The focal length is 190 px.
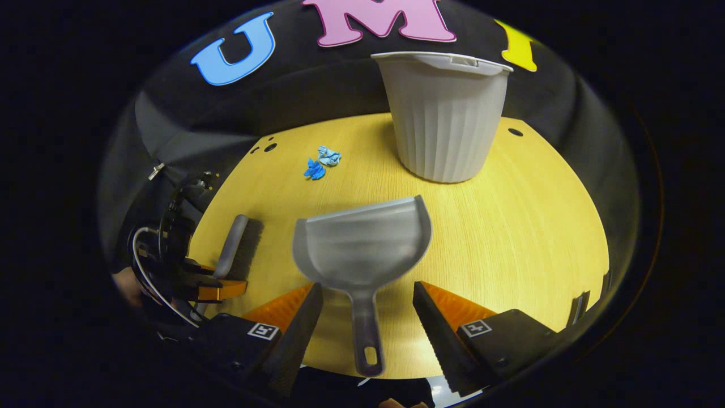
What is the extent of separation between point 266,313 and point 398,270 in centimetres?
15.7

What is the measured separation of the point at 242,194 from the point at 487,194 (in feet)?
1.781

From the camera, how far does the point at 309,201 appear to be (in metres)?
0.320

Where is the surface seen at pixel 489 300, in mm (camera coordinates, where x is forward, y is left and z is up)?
(150, -150, -124)

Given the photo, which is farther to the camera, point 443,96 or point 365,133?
point 365,133

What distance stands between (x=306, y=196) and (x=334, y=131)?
0.286 meters

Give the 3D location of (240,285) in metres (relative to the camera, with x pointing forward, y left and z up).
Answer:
(0.210, 0.193, -0.136)

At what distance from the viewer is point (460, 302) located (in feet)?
0.308

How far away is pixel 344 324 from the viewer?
174 mm

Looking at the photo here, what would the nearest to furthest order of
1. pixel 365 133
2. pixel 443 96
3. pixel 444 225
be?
pixel 443 96
pixel 444 225
pixel 365 133

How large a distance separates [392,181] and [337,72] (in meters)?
0.390

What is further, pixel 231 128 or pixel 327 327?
pixel 231 128

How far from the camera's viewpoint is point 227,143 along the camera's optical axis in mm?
552

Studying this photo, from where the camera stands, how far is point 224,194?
1.418 ft

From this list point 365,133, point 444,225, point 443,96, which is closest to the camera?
point 443,96

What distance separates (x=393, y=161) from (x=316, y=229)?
0.205m

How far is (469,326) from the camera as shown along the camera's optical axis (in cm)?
6.1

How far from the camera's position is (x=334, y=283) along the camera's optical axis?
204mm

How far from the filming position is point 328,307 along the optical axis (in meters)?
0.192

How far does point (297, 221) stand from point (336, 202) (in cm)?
7.7

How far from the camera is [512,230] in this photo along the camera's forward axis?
196 mm

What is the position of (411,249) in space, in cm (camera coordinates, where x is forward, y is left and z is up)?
(21.8, -6.1, -5.9)

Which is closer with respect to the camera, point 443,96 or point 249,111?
point 443,96
